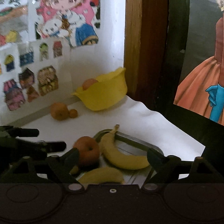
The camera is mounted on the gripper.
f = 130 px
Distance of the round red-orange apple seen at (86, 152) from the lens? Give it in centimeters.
Its depth is about 27.1 cm.
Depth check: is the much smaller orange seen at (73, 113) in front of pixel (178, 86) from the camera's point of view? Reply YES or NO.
YES
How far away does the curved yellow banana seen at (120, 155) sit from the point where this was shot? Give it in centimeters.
Somewhere near 28.6 cm.
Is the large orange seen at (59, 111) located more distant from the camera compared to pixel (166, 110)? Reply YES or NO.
NO
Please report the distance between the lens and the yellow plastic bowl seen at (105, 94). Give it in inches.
It's roughly 16.1 in from the lens.
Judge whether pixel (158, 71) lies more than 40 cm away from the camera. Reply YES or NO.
YES
